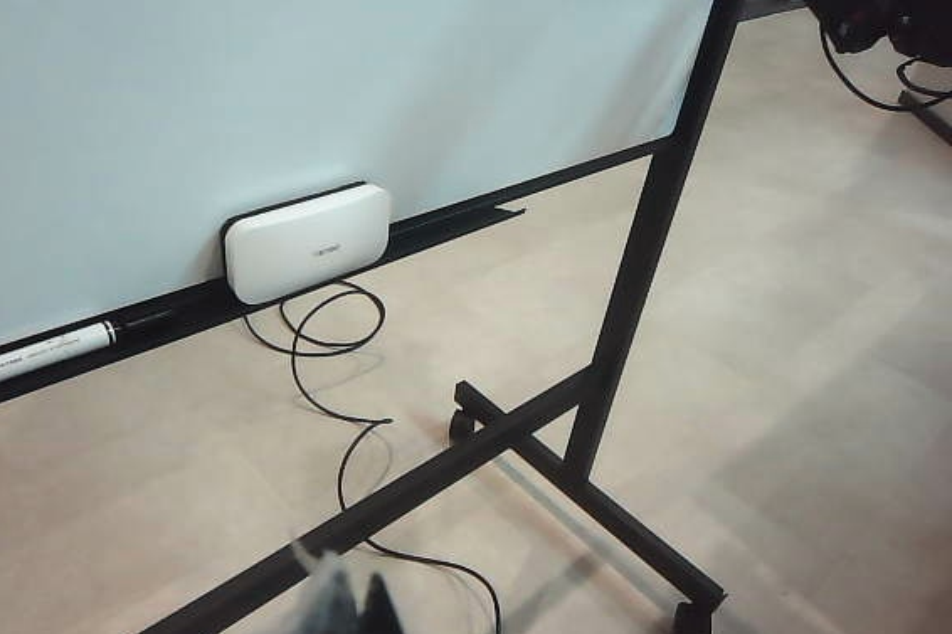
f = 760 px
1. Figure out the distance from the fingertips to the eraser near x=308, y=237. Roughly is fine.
~0.44m.
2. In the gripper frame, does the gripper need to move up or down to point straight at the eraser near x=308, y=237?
Down.
